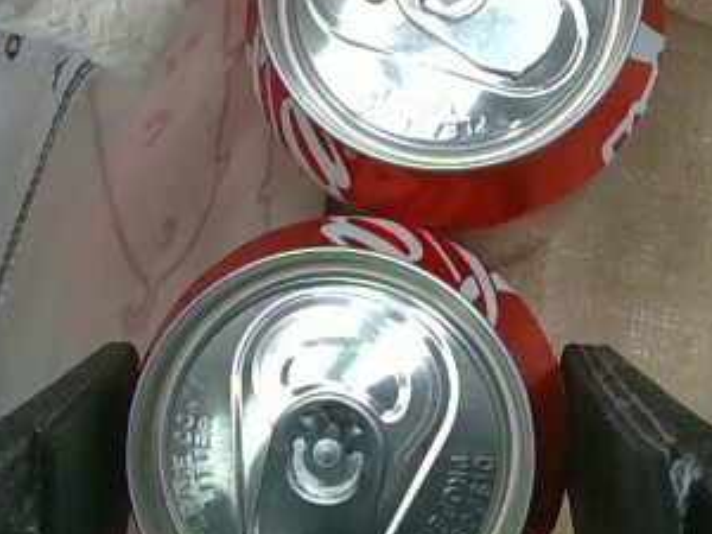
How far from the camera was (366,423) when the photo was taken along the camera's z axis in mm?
121

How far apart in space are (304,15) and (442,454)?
6.3cm

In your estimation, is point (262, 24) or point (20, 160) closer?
point (20, 160)

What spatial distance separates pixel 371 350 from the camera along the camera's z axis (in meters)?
0.123

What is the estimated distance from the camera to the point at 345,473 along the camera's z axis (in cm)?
12.2

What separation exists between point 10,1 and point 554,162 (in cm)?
7.3

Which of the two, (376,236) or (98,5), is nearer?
(98,5)

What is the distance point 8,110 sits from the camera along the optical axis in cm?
10.3

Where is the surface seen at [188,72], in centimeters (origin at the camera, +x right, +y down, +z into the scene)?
(-2.4, -2.9, 13.8)

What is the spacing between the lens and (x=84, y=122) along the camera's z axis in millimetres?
116

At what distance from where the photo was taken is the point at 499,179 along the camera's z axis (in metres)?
0.130

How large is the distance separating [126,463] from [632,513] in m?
0.066

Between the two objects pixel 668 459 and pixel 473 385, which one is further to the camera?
pixel 473 385

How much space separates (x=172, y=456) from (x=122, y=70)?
0.050m

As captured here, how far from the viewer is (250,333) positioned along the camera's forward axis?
0.409 feet

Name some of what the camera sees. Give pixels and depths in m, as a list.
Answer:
- red cola can (340, 445): 0.122 m

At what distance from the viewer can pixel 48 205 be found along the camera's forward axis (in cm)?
11.5

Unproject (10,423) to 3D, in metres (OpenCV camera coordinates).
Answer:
(-0.039, 0.018, 0.108)
